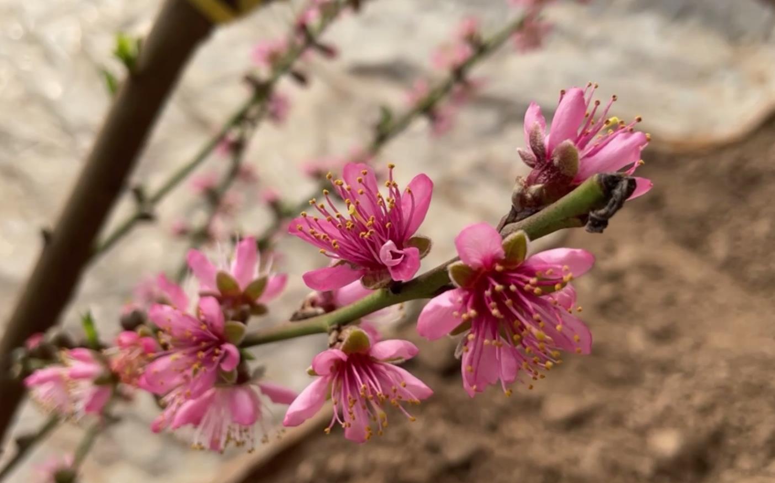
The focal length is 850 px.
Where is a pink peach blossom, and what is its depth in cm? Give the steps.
Pixel: (508, 307)
Opposite edges: (462, 371), (558, 248)
Apparent size = sqrt((558 - 462)^2 + (371 - 248)^2) = 156 px
Actual size ≈ 3.2 cm
Distance = focal length * actual size / apparent size = 850 * 3.2 / 156 = 17.4 cm
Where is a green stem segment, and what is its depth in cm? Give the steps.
Pixel: (437, 274)
Opposite edges: (245, 346), (604, 194)
Apparent size = sqrt((604 - 245)^2 + (346 - 194)^2) = 390 px
Actual size ≈ 7.8 cm
Distance = focal length * actual size / apparent size = 850 * 7.8 / 390 = 17.0 cm
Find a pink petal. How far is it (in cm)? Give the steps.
Pixel: (562, 261)
Opposite edges: (525, 261), (594, 261)
Apparent size = 594 - 525 = 69 px
Actual size ≈ 1.4 cm
Distance = focal length * actual size / apparent size = 850 * 1.4 / 69 = 17.2 cm
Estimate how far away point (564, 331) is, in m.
0.175
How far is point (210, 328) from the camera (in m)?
0.202
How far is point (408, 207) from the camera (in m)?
0.178
